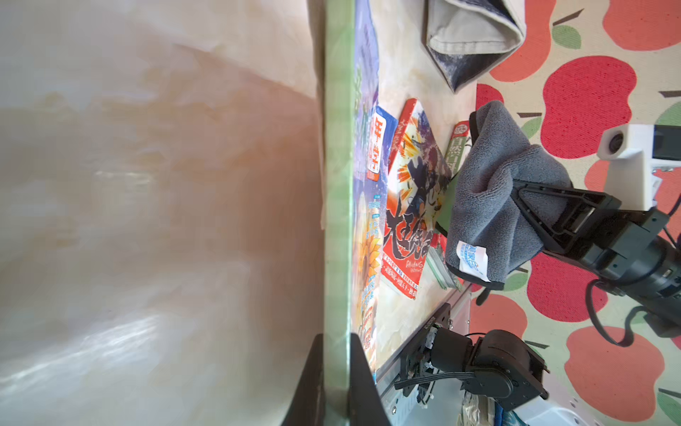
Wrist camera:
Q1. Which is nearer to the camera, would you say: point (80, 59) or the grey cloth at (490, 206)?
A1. Point (80, 59).

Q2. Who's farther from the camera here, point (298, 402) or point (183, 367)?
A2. Point (183, 367).

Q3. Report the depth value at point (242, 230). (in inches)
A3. 6.1 inches.

